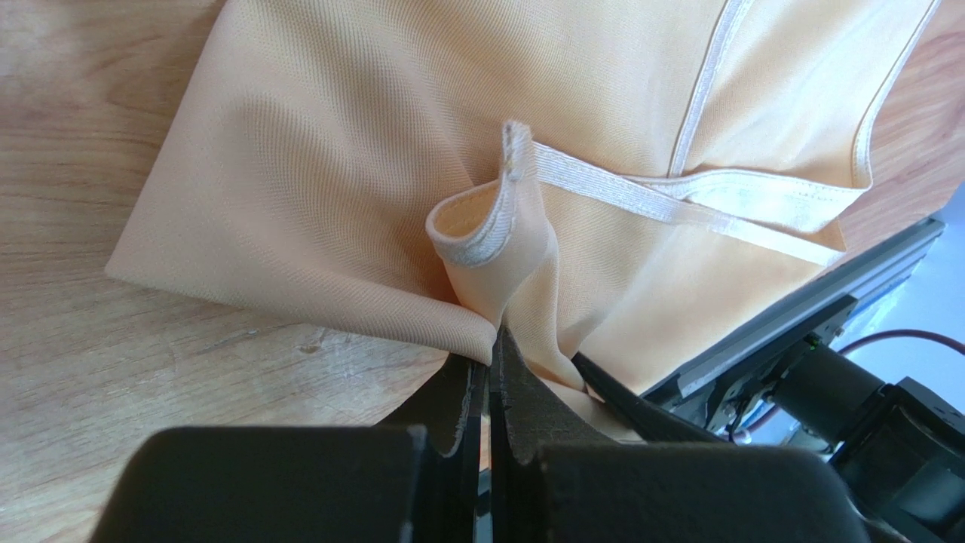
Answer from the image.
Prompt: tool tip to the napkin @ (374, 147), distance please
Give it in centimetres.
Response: about 6.9 cm

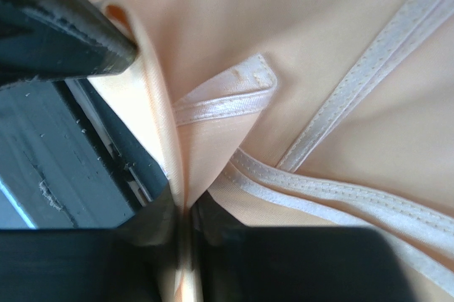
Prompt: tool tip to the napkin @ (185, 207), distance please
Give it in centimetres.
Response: about 4.0 cm

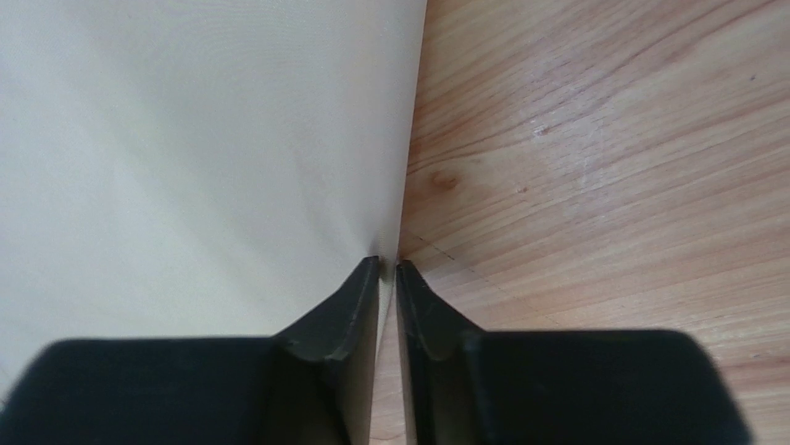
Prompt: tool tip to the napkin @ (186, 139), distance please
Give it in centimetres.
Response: about 8.6 cm

